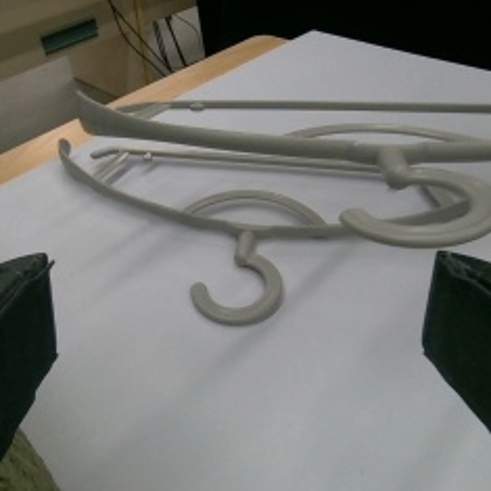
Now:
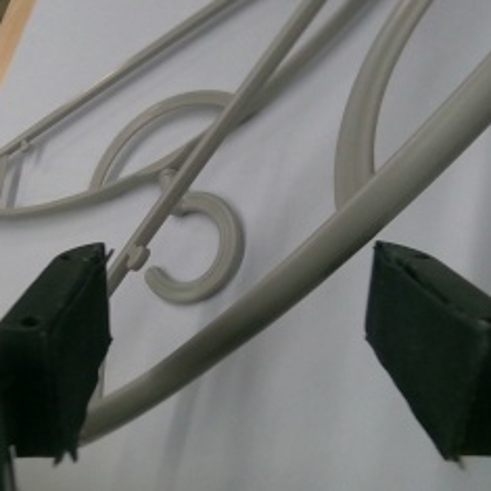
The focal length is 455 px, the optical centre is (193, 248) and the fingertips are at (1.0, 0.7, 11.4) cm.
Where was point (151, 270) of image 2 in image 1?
[198, 284]
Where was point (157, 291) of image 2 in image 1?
[195, 300]
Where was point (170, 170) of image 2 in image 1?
[251, 234]
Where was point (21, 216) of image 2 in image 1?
[114, 195]
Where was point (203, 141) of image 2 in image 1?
[283, 231]
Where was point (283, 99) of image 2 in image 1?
[340, 242]
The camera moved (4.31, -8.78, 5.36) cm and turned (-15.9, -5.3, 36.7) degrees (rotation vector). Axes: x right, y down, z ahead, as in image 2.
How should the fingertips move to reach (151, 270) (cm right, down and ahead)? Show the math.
Same point in image 1: (198, 284)
Lens distortion: small
Corrected for the turn = (198, 284) rotated by (15.9, 5.3, -36.7) degrees = (219, 141)
Parallax in y = 141 - 270 = -129 px
Pixels from centre = 141 - 248 = -107 px
Depth = (focal length * move down - pixels from centre * move ahead) / parallax = (455 * (-8.78) - (-107) * 5.36) / (-129) = (-3994.9 - (-573.52)) / (-129) = -3421.38 / (-129) = 26.5 cm
Right of the camera = (x - centre x) * depth / focal length = (151 - 193) * 26.5 / 455 = -2.4 cm
Down from the camera = (y - centre y) * depth / focal length = (270 - 248) * 26.5 / 455 = 1.3 cm
Offset = (right, down, depth) - fingertips = (-2.4, 1.3, 26.5) - (1.0, 0.7, 11.4) = (-3.4, 0.6, 15.1) cm
Between the fingers? no
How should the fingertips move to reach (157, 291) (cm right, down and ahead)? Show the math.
Same point in image 1: (195, 300)
Lens distortion: small
Corrected for the turn = (195, 300) rotated by (15.9, 5.3, -36.7) degrees = (226, 156)
Parallax in y = 156 - 291 = -135 px
Pixels from centre = 156 - 248 = -92 px
Depth = (focal length * move down - pixels from centre * move ahead) / parallax = (455 * (-8.78) - (-92) * 5.36) / (-135) = (-3994.9 - (-493.12)) / (-135) = -3501.78 / (-135) = 25.9 cm
Right of the camera = (x - centre x) * depth / focal length = (157 - 193) * 25.9 / 455 = -2.0 cm
Down from the camera = (y - centre y) * depth / focal length = (291 - 248) * 25.9 / 455 = 2.4 cm
Offset = (right, down, depth) - fingertips = (-2.0, 2.4, 25.9) - (1.0, 0.7, 11.4) = (-3.0, 1.7, 14.5) cm
Between the fingers? no
